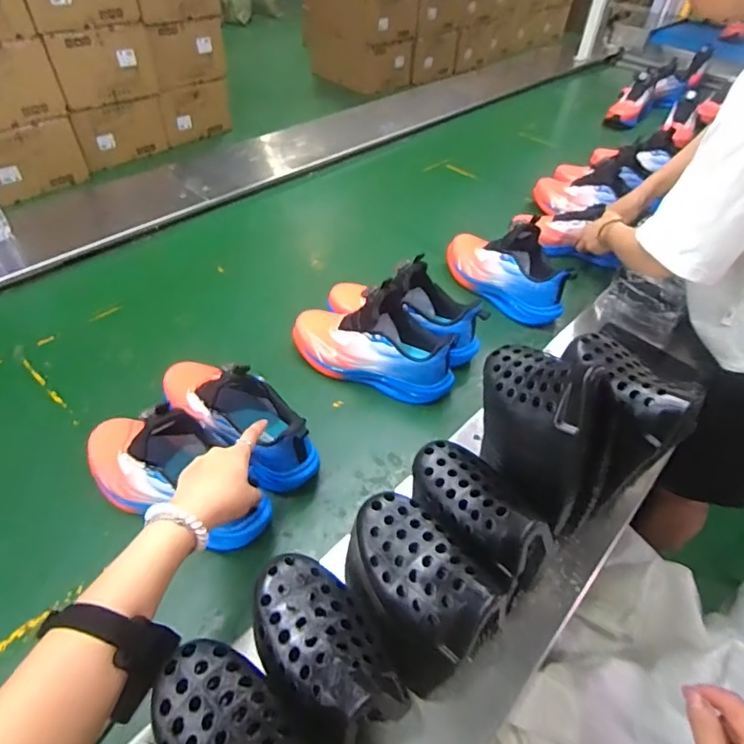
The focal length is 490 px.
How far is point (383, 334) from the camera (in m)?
0.722
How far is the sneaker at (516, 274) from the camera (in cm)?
92.4
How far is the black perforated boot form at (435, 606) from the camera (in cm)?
43.2
